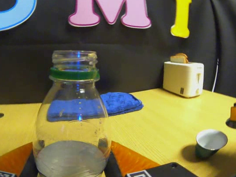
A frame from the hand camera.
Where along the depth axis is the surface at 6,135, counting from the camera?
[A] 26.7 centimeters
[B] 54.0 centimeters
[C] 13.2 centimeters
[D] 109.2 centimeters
A
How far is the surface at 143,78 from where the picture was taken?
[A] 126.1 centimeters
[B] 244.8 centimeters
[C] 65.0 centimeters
C
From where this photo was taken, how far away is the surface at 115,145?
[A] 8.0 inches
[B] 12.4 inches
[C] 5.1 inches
C
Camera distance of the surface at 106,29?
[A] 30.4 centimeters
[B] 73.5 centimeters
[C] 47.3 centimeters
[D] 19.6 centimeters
C
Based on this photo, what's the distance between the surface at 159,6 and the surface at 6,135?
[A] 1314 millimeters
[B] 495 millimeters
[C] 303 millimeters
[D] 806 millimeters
D
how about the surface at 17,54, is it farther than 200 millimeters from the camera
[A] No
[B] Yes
B
